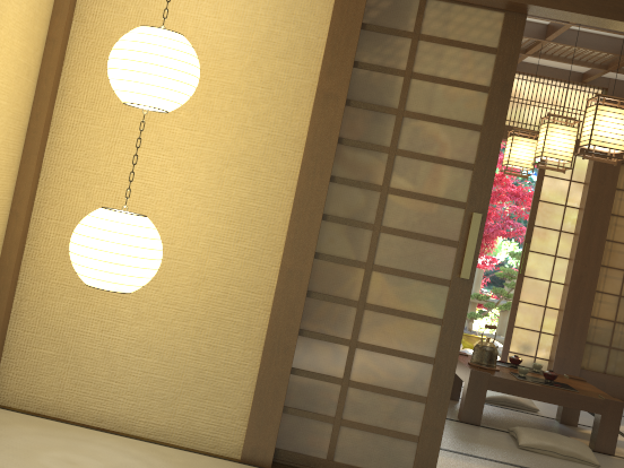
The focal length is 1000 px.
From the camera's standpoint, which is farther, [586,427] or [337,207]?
[586,427]

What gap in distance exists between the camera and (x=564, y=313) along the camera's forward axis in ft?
32.2

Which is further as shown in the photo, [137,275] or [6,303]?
[6,303]

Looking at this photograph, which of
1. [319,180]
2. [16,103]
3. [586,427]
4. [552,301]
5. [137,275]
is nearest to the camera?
[137,275]

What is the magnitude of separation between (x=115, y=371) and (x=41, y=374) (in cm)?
34

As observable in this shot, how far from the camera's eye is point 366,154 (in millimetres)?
4643

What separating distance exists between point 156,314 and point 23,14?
1454 mm

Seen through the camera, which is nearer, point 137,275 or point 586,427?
point 137,275

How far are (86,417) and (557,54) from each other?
5.97 metres

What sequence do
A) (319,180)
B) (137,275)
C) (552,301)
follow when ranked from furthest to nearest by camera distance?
(552,301), (319,180), (137,275)

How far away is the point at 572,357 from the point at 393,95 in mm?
5870

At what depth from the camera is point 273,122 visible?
4.51 meters

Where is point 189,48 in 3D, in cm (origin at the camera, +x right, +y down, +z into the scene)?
(-47, -71, 376)

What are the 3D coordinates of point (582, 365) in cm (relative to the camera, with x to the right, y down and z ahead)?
(257, 125, 993)

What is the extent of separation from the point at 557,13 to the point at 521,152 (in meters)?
3.90

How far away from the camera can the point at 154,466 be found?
13.4ft

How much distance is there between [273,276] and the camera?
452cm

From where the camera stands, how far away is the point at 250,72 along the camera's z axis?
4503 millimetres

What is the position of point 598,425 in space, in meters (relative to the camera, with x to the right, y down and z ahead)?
(1.85, 1.24, 6.78)

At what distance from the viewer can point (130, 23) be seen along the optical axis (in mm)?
4492

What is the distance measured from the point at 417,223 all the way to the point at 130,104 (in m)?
1.49

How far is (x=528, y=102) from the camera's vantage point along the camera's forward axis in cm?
987

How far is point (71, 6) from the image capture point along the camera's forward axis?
14.5 ft
